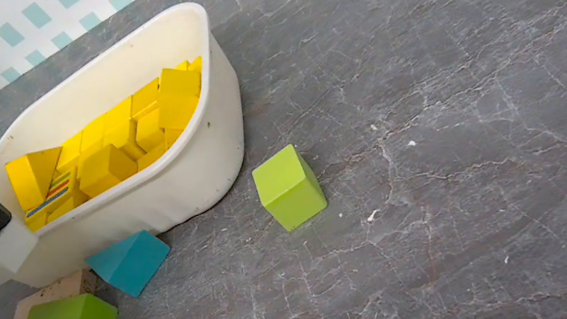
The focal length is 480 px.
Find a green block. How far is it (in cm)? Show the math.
Location: (287, 183)
Endpoints: (267, 160), (309, 218)
Apparent size = sqrt((309 - 267)**2 + (218 - 160)**2) = 72 px
Real size ~ 4.1 cm
Distance from the camera = focal length * real size / apparent size = 480 * 4.1 / 72 = 27.3 cm
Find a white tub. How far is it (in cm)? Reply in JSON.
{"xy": [164, 195], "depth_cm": 30.9}
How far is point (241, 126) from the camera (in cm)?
34.4
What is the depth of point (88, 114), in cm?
44.6
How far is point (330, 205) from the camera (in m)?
0.288
